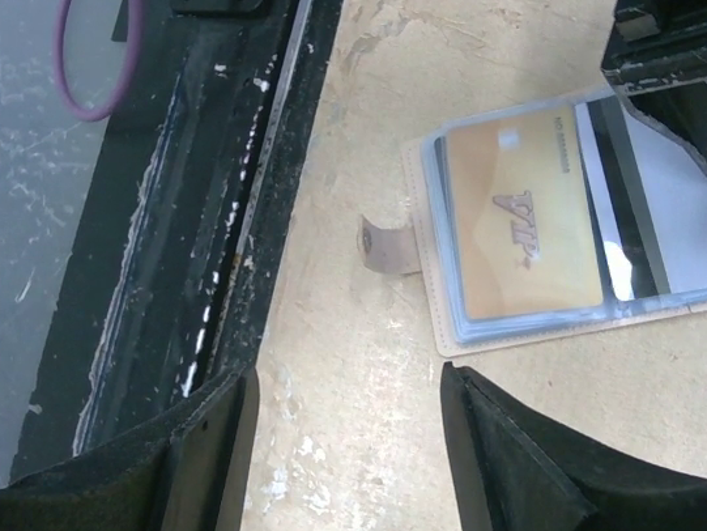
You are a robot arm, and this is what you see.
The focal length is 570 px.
Operator: If the gold credit card seen at (520, 216) were dragged vertically to the bottom of the photo, would the bottom-right quarter contain it?
Robot: yes
Operator: If the photo were mistakenly rotated 180 degrees and then flipped top-to-bottom, which side of centre would the gold credit card seen at (520, 216) be on, right or left?
Robot: left
